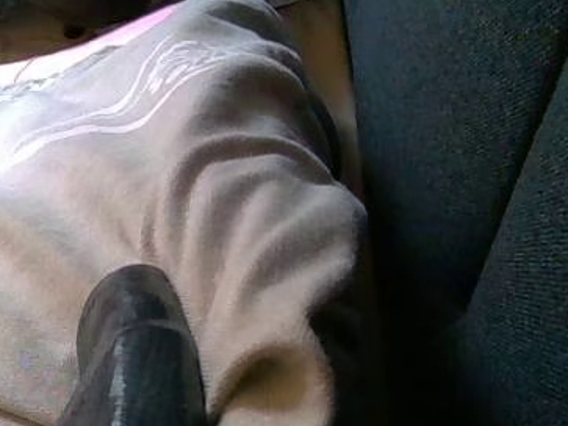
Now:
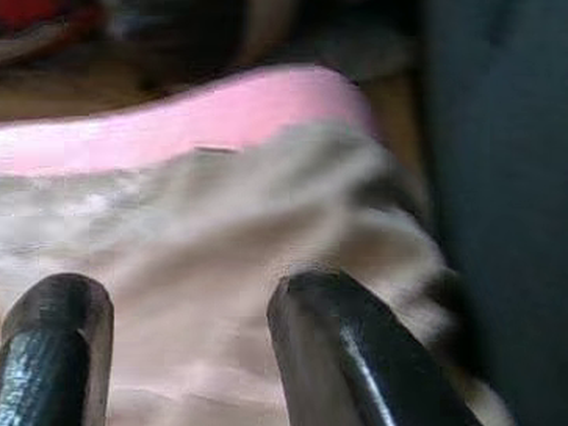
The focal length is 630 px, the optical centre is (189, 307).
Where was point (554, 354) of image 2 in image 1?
[428, 246]
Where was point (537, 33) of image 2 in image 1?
out of view
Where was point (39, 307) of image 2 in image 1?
on the gripper
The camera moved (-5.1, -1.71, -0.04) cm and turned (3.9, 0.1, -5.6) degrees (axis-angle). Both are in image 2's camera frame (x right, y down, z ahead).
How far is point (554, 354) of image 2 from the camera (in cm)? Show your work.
In image 1: (428, 246)
Lens distortion: small
Corrected for the turn = (428, 246) rotated by (-3.9, -0.1, 5.6) degrees = (429, 312)
Disparity in x = 429 - 554 = -125 px
Pixels from centre = 429 - 189 = 240 px
Depth = (focal length × move right - pixels from centre × move ahead) / disparity = (630 × (-5.1) - 240 × (-0.04)) / (-125) = (-3213 - (-9.6)) / (-125) = -3203.4 / (-125) = 25.6 cm
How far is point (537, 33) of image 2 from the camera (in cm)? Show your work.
In image 1: out of view, so can't triangulate
Estimated depth ≈ 29.3 cm
